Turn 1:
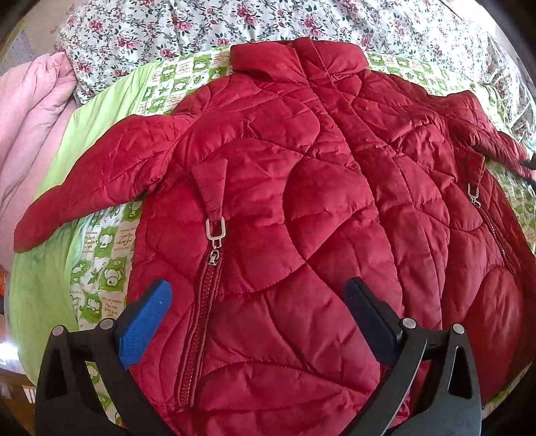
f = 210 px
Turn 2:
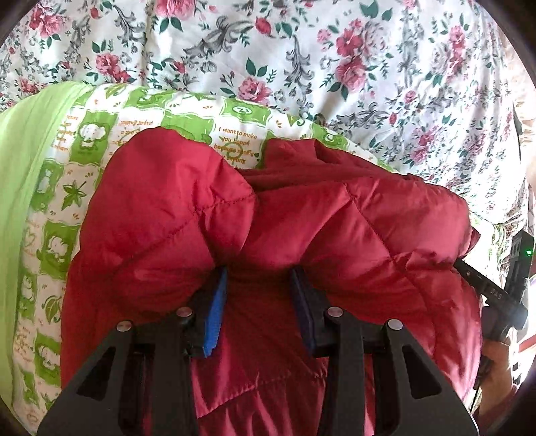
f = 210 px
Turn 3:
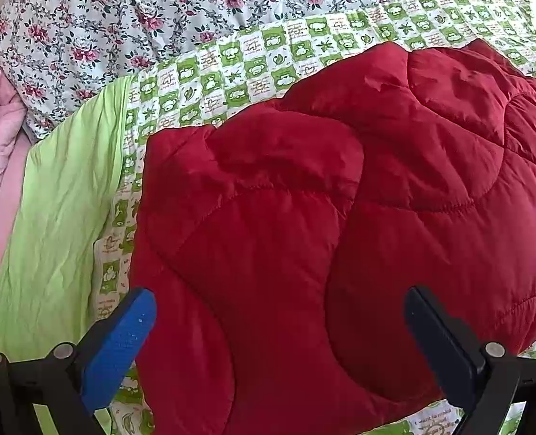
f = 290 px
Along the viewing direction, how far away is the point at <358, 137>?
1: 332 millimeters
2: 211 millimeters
2
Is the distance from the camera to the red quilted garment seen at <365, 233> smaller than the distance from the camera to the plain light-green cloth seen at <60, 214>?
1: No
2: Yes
2
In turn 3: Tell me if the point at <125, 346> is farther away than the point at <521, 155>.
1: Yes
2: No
2
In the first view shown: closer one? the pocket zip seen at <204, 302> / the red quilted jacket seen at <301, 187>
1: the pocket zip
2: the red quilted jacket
1
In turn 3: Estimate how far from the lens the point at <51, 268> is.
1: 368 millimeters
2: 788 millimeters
1
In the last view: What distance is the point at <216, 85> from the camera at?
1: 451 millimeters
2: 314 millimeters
1
